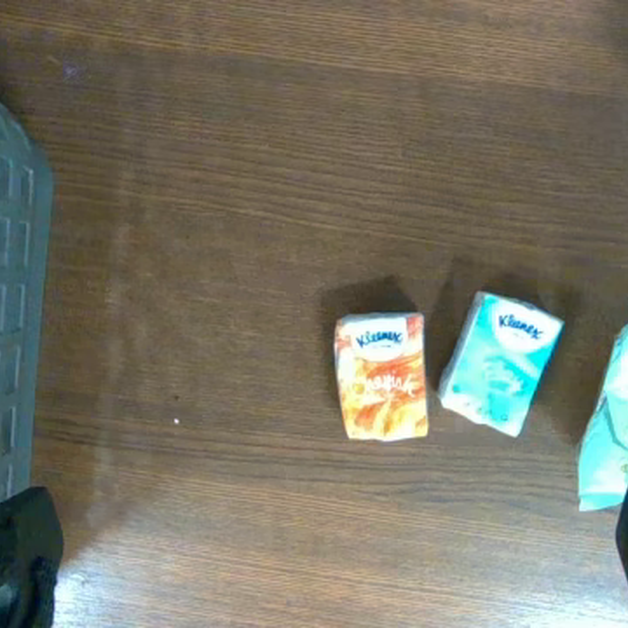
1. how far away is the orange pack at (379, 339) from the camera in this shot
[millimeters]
345
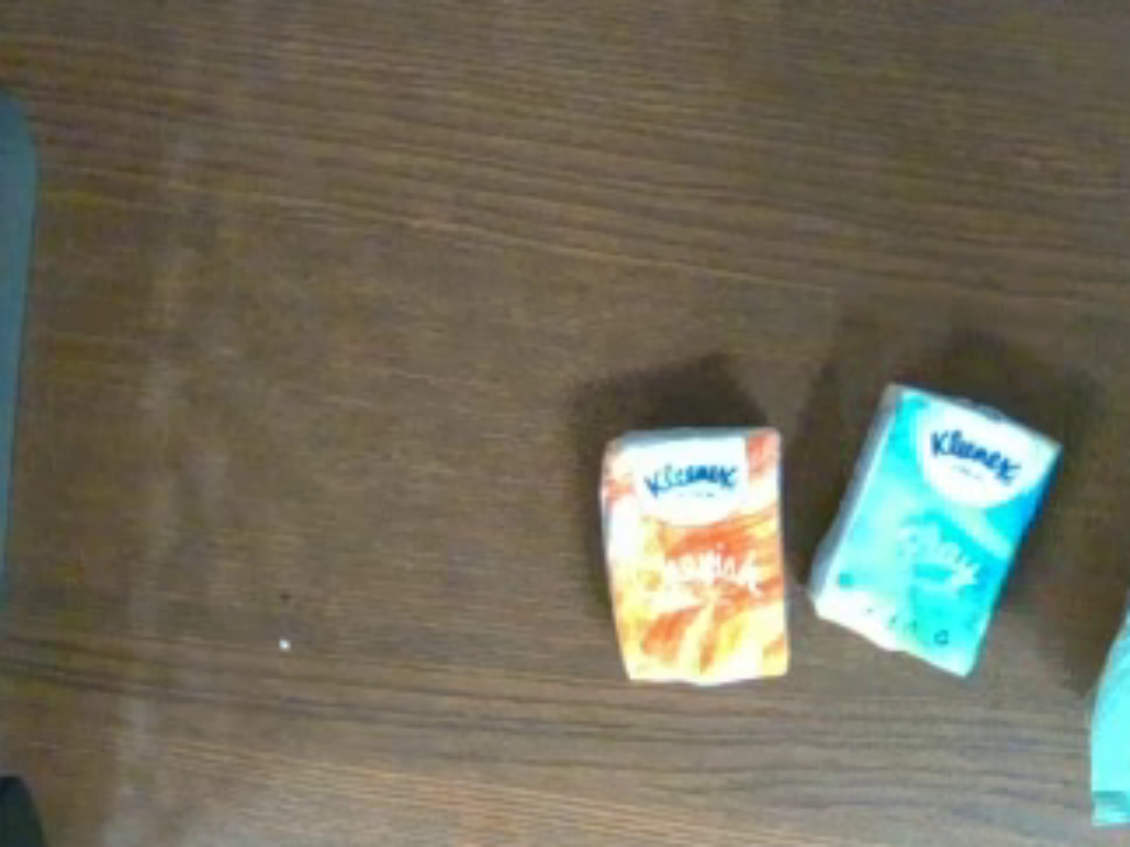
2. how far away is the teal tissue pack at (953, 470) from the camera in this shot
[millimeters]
338
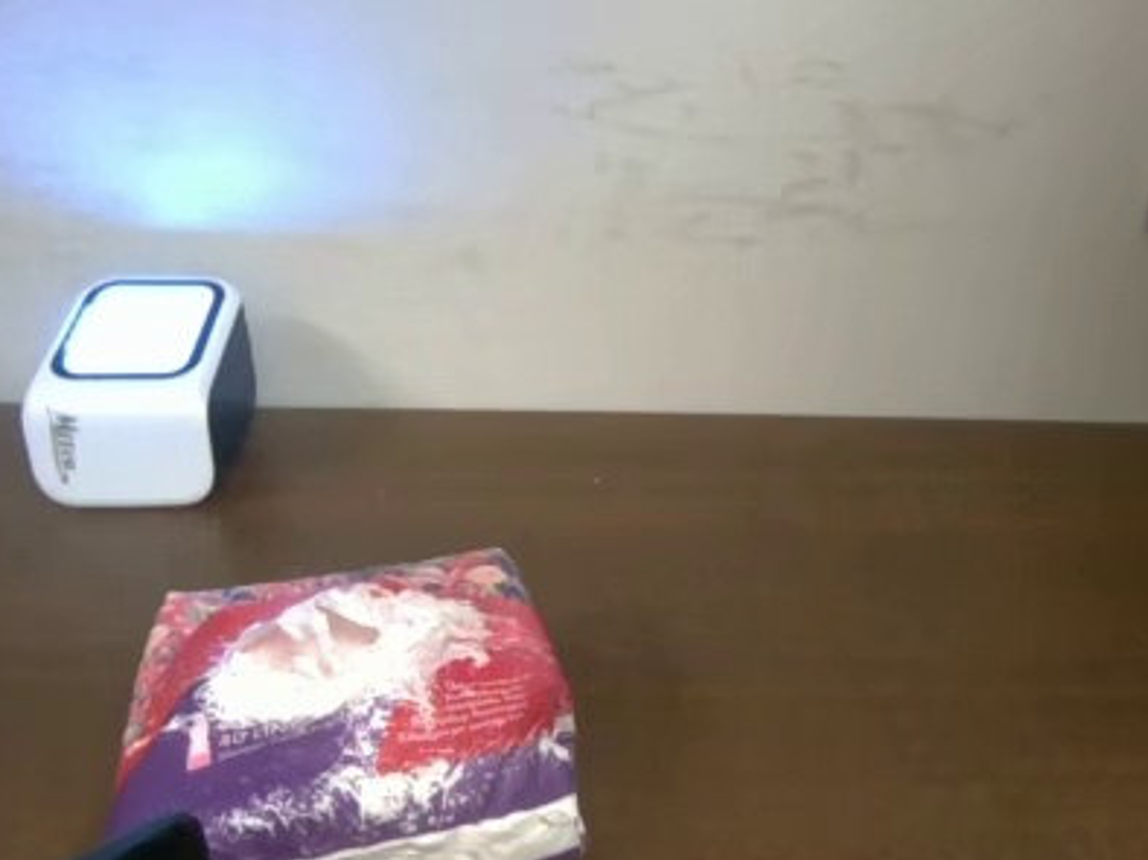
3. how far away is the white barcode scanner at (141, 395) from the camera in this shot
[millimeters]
473
